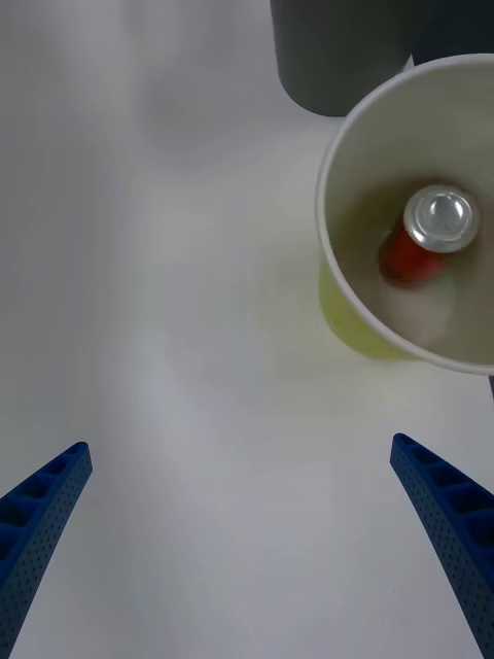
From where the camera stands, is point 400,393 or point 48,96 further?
point 48,96

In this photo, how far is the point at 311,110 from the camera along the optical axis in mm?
511

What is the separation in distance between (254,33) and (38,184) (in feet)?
1.16

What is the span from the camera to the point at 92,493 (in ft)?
1.47

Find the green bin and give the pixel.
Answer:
(355, 319)

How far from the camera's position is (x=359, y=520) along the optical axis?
439mm

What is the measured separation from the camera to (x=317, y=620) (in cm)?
42.8

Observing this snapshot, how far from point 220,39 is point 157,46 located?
0.09m

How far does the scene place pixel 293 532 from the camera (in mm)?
440

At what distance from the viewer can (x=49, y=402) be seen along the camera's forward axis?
464mm

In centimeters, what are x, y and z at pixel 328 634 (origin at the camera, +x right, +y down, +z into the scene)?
(9.2, 32.3, 42.6)

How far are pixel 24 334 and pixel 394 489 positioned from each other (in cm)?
46.3

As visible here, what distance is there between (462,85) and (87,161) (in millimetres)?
427

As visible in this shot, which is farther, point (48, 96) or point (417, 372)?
point (48, 96)

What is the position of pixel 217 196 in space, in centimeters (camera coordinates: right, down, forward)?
(-3.1, -17.0, 50.2)

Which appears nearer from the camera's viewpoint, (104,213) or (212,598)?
(212,598)

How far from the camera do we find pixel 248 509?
0.44m

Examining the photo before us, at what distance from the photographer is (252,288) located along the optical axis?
481mm
